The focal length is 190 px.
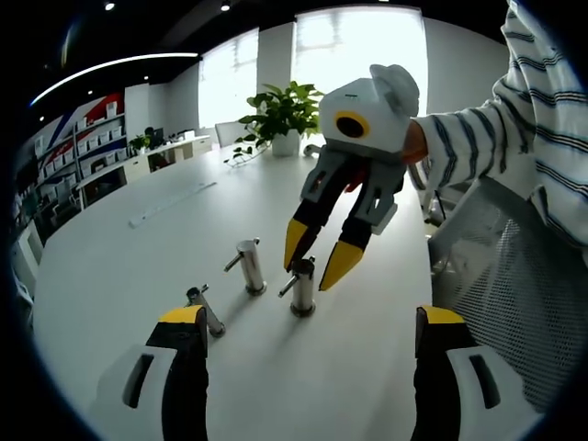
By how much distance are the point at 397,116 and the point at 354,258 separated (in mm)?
119

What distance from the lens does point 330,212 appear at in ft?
0.61

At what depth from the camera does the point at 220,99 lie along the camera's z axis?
2932 mm

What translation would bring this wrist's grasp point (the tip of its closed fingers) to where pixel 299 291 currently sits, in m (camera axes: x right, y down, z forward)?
(-0.009, 0.005, 0.054)

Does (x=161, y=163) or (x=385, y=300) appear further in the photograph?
(x=161, y=163)

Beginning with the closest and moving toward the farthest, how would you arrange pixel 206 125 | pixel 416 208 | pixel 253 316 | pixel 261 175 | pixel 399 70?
pixel 399 70
pixel 253 316
pixel 416 208
pixel 261 175
pixel 206 125

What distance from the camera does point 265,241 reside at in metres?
0.30

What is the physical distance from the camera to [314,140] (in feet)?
4.54

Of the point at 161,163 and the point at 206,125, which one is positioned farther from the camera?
the point at 206,125

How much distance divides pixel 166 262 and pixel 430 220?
4.347ft

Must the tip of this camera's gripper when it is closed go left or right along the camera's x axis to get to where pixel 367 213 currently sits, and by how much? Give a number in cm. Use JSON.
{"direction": "right", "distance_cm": 4.8}

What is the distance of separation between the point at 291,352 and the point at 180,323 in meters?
0.12

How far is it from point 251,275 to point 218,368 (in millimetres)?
107

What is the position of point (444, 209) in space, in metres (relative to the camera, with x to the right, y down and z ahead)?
(0.882, -0.086, 0.995)

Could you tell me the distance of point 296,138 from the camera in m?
0.82

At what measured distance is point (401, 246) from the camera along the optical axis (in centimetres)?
28.8

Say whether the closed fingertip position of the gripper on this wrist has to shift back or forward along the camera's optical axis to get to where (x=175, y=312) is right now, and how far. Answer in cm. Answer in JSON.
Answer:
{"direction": "back", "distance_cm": 3.6}

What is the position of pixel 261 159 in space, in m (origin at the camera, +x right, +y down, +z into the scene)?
(-0.197, -0.280, 0.805)

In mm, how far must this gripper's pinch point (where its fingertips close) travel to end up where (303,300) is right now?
64

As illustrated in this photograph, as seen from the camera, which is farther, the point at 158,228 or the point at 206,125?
the point at 206,125

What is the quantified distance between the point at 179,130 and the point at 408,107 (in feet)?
17.79

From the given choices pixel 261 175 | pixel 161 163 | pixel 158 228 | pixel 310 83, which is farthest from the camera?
pixel 161 163

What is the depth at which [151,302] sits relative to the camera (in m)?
0.17

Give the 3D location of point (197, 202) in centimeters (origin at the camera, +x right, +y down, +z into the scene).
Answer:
(-27.1, -5.0, 42.3)

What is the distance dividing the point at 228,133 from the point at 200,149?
1.73 meters

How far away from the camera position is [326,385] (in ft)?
0.40

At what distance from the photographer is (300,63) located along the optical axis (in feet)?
6.59
